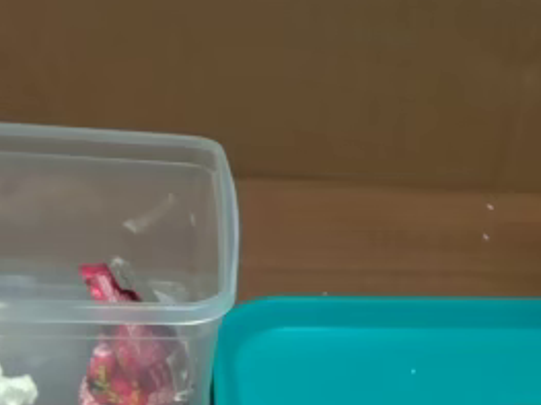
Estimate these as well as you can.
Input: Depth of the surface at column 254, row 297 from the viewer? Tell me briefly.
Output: About 446 millimeters.
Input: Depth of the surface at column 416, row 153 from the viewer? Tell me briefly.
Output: About 637 millimeters.
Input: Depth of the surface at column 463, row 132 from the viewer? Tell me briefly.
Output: About 633 millimeters.
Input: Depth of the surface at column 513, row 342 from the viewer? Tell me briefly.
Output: About 424 millimeters.
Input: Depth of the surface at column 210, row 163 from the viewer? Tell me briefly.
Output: About 385 millimeters.
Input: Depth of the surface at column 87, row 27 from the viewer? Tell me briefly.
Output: About 565 millimeters.
